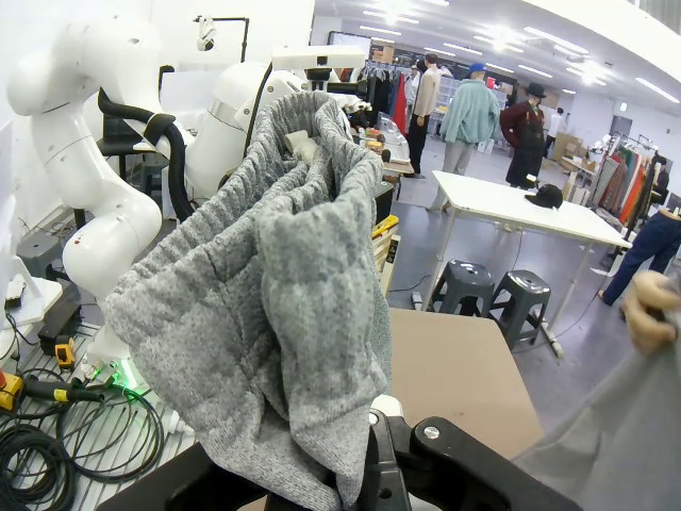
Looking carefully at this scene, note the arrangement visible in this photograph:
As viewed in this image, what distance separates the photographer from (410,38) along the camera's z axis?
5.395 m

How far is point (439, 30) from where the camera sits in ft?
17.061

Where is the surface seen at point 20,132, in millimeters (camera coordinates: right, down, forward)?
(-2257, -941, 1914)

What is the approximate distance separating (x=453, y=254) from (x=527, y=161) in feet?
4.090

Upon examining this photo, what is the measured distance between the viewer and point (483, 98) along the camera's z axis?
3.342m

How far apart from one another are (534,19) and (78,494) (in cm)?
536.1

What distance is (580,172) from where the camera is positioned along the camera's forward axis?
4860 millimetres

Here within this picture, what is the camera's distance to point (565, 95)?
197.46 inches

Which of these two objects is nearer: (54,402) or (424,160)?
(54,402)

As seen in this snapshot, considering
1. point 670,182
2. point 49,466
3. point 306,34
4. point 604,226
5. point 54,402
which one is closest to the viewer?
point 49,466

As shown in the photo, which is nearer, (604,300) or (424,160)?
(604,300)

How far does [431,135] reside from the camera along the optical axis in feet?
17.888

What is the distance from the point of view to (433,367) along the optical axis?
2.473ft

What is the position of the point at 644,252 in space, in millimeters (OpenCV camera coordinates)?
(2398, -106, 2390)

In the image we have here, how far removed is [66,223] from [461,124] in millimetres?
3665

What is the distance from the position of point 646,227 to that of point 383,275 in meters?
2.253

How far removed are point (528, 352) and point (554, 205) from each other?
916mm

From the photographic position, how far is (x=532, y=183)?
2.046 meters

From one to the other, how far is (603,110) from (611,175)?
2.094 meters

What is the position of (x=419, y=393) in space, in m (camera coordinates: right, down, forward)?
(0.147, 0.238, 0.687)

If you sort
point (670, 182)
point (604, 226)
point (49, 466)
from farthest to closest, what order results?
point (670, 182)
point (604, 226)
point (49, 466)

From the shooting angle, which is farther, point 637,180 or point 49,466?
point 637,180

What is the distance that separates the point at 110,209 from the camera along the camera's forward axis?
634 mm
